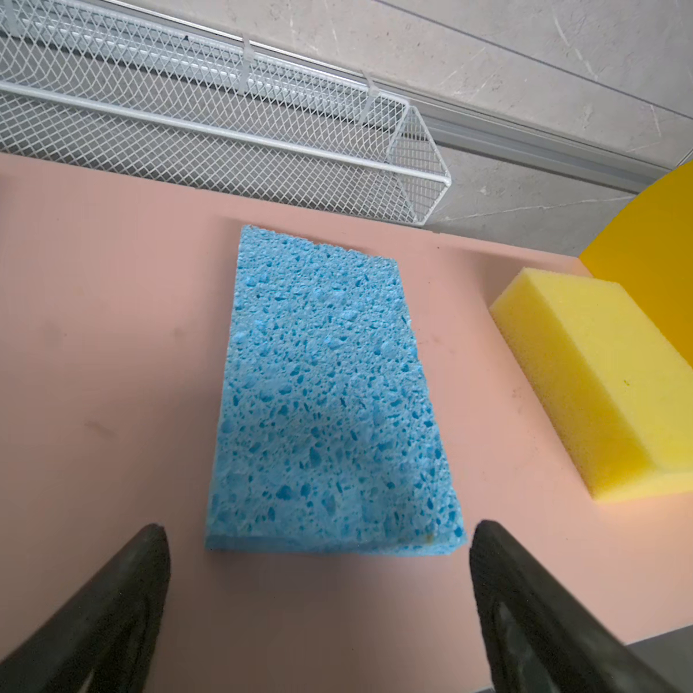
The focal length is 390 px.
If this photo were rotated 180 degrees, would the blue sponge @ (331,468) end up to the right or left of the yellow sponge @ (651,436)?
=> right
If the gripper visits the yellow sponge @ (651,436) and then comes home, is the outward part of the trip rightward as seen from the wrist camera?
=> yes
